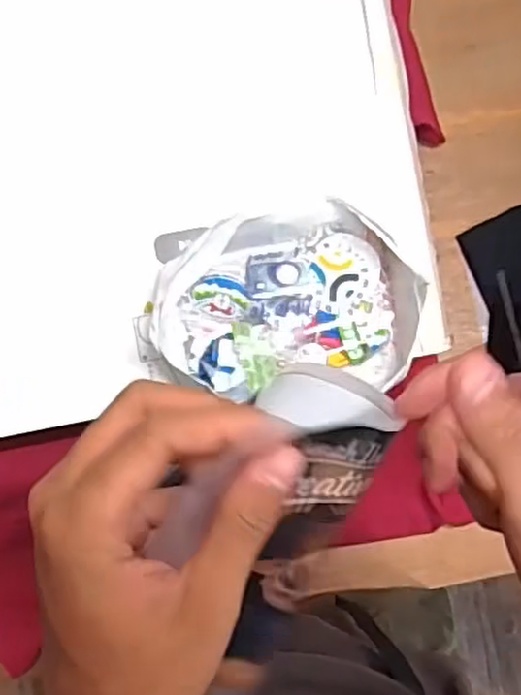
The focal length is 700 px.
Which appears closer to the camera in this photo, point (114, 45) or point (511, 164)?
point (114, 45)

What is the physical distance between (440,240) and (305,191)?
0.236m

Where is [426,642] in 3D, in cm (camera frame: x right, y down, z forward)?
(15.4, 27.3, 61.7)

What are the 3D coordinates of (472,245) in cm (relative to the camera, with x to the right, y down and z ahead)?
(22.5, -10.5, 77.1)

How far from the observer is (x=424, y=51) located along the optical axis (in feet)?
2.635

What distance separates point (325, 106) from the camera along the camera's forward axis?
0.608 meters

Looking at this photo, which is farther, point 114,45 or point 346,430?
point 114,45

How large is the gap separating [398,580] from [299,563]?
18.37 inches

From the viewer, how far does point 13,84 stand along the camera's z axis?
59.2 centimetres

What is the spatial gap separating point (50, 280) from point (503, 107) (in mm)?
523

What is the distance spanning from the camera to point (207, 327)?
1.813 feet

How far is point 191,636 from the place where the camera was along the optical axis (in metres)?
0.227

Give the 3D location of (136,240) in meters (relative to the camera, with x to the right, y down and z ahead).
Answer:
(-0.103, -0.085, 0.598)

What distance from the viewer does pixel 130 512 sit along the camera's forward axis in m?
0.222

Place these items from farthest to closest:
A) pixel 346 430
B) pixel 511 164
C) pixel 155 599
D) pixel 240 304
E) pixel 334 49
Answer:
pixel 511 164 > pixel 334 49 > pixel 240 304 > pixel 346 430 > pixel 155 599

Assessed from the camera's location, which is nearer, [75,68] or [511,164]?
[75,68]

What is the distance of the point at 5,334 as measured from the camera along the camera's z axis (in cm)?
56.4

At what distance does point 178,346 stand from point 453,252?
36.4cm

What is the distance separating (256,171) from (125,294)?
148mm

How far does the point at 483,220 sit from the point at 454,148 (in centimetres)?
8.2

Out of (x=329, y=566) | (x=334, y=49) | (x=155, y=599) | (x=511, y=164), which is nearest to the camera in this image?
(x=155, y=599)

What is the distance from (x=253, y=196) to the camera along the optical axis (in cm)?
60.1

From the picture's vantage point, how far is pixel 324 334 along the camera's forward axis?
1.819 ft
